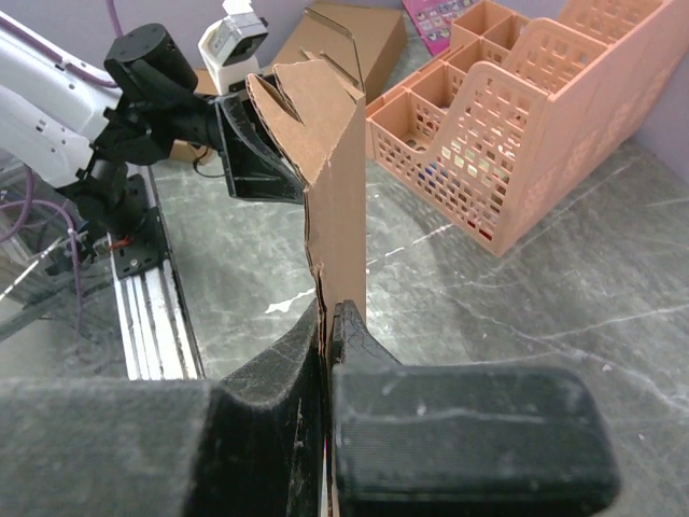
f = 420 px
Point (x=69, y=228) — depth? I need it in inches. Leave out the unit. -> 27.2
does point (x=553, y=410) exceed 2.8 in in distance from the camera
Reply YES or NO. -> NO
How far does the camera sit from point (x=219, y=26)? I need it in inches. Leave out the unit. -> 14.8
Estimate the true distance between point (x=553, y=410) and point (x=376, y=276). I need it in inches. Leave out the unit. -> 21.9
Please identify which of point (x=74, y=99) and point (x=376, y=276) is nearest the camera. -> point (x=74, y=99)
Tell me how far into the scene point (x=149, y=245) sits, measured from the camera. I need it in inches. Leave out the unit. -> 25.9
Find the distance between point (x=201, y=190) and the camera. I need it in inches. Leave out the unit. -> 28.0
